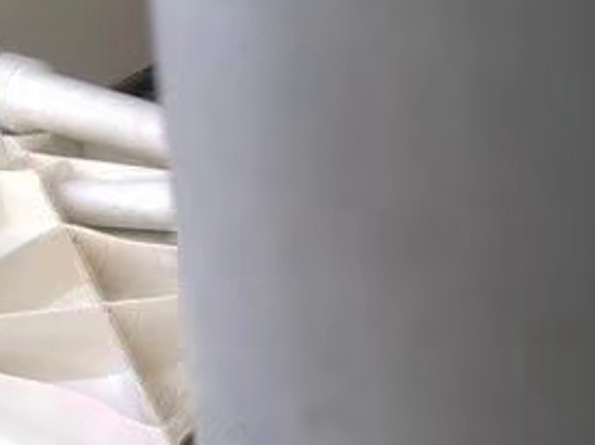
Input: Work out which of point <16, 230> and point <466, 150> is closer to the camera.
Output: point <466, 150>
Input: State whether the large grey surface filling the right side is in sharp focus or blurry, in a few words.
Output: blurry, out of focus
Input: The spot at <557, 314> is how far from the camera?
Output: 1.8 in
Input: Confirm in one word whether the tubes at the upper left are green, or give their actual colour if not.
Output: White
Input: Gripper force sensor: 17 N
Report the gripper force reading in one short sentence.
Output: The gripper force reading is 17 N.
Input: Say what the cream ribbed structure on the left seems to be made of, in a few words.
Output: moulded plastic
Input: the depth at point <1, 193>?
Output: 17.5 in
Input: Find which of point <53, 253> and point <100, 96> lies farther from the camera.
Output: point <100, 96>
